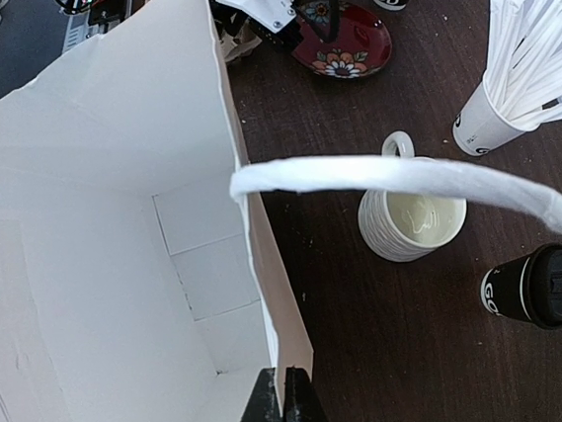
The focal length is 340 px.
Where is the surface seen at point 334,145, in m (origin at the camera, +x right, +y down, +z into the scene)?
(0.065, -0.080, 0.402)

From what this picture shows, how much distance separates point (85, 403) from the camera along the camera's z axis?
13.2cm

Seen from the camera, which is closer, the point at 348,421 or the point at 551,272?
the point at 551,272

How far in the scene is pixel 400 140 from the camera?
1.076 ft

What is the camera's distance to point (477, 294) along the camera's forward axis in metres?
0.36

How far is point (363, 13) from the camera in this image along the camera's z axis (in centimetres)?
43.4

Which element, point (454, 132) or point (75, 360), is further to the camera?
point (454, 132)

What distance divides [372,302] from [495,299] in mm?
147

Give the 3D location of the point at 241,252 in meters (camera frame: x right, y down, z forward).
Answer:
(-0.042, 0.044, 0.356)

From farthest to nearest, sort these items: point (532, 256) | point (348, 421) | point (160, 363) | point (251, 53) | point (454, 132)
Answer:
point (251, 53) → point (454, 132) → point (348, 421) → point (532, 256) → point (160, 363)

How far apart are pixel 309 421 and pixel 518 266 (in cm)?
33.0

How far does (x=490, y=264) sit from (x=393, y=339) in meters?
0.16

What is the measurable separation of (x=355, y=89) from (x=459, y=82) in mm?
173

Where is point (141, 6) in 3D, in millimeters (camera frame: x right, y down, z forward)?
(-238, -349, 465)

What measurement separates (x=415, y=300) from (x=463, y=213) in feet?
0.40

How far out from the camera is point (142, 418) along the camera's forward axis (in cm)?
17.2

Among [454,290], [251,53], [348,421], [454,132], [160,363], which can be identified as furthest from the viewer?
[251,53]

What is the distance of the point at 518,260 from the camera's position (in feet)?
0.99

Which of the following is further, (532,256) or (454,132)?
(454,132)

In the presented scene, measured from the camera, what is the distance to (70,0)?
0.47 metres

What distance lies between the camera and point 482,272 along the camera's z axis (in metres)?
0.37

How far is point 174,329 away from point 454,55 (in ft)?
1.75

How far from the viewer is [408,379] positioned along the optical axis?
1.108 feet
